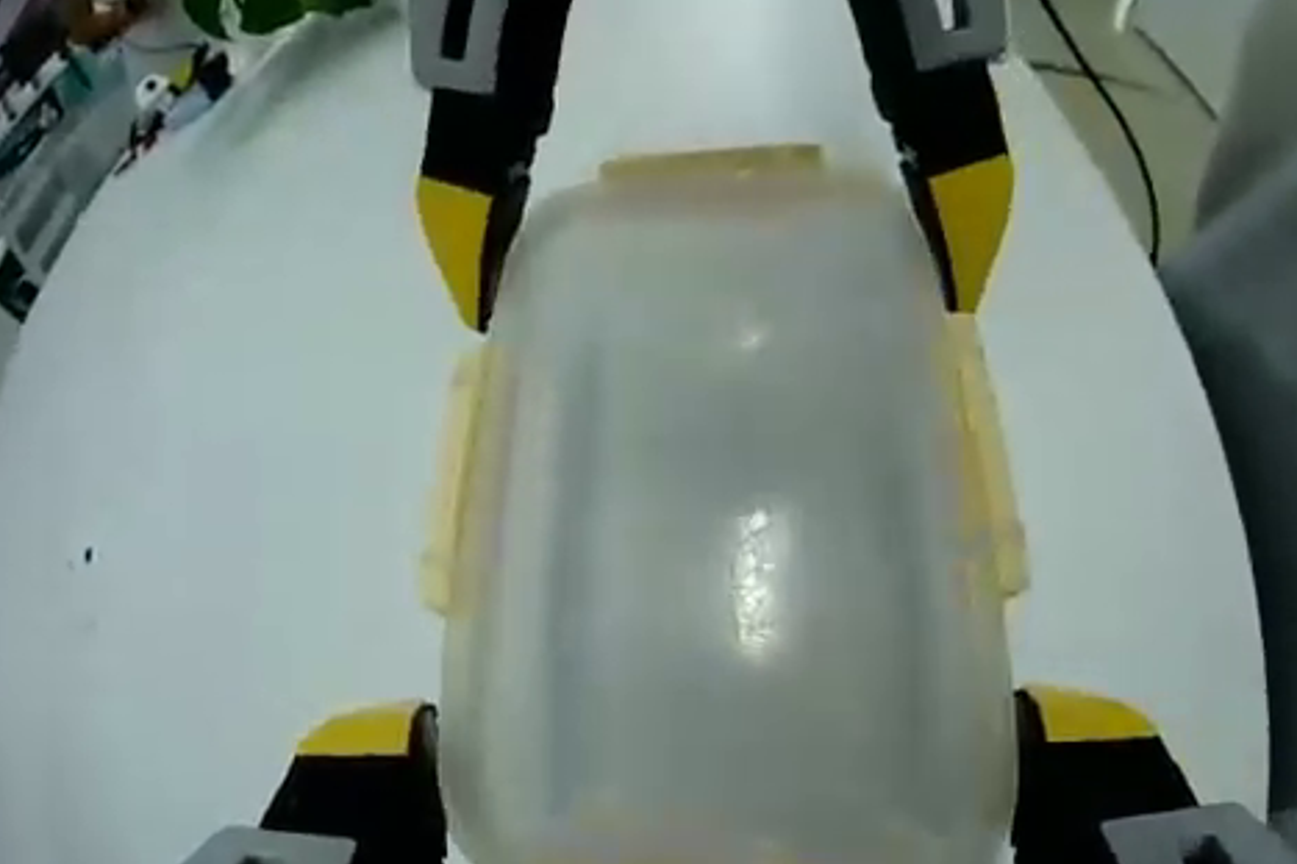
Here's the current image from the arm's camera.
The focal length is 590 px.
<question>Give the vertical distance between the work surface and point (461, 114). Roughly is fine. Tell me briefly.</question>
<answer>Measured up from the work surface, point (461, 114) is at 112 millimeters.</answer>
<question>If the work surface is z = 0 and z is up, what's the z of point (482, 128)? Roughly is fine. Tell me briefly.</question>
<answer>Point (482, 128) is 108 millimeters above the work surface.</answer>
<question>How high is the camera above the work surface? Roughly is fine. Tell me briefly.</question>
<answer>The camera is 179 millimeters above the work surface.</answer>
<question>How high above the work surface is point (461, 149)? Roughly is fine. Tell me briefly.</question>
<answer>Relative to the work surface, the height of point (461, 149) is 105 millimeters.</answer>
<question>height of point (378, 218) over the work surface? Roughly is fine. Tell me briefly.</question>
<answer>Relative to the work surface, the height of point (378, 218) is 0 millimeters.</answer>
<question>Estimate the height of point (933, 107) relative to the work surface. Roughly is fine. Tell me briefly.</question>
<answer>Measured up from the work surface, point (933, 107) is at 106 millimeters.</answer>
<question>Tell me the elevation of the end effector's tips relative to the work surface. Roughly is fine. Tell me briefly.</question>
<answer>To bring its tips level with the work surface, the hand must descend 45 millimeters.</answer>
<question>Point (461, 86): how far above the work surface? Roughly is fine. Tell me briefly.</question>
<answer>Point (461, 86) is 119 millimeters above the work surface.</answer>
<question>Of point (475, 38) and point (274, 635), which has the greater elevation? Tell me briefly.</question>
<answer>The one that's higher is point (475, 38).</answer>
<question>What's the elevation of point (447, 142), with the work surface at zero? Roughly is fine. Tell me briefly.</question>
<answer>Measured up from the work surface, point (447, 142) is at 107 millimeters.</answer>
